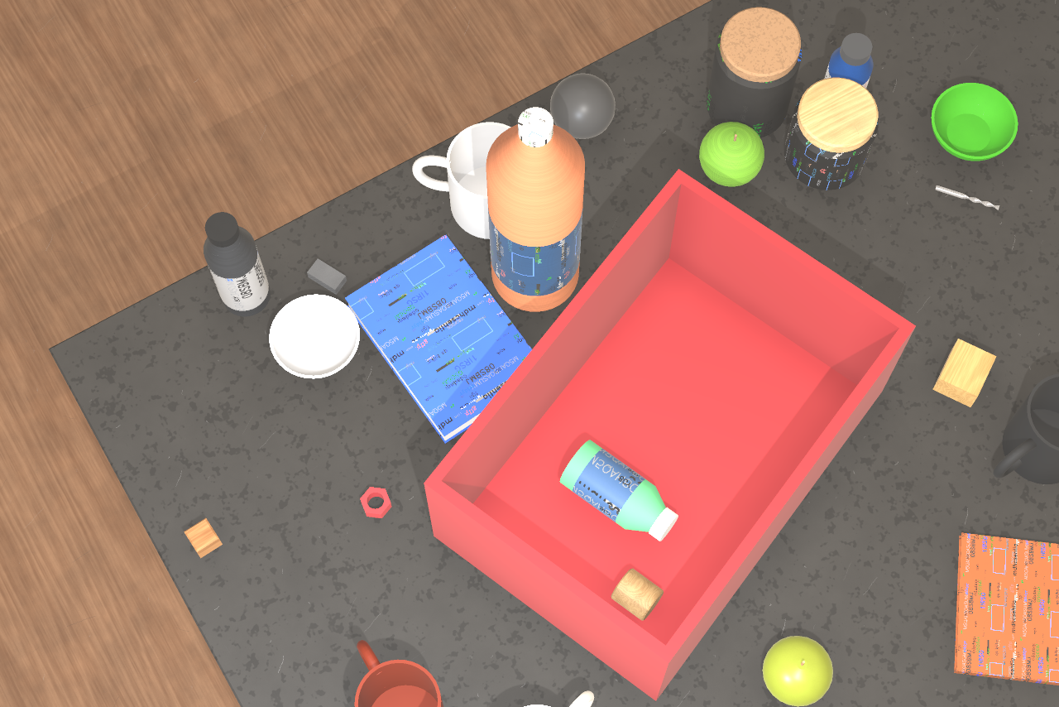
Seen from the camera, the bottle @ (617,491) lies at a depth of 1.7 metres.
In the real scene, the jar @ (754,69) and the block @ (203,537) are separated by 0.7 metres, point to point.
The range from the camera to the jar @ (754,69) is 1.8 metres.
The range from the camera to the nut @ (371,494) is 1.8 metres.
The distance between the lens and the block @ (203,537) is 1.7 metres.
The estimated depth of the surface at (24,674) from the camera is 2.5 metres.
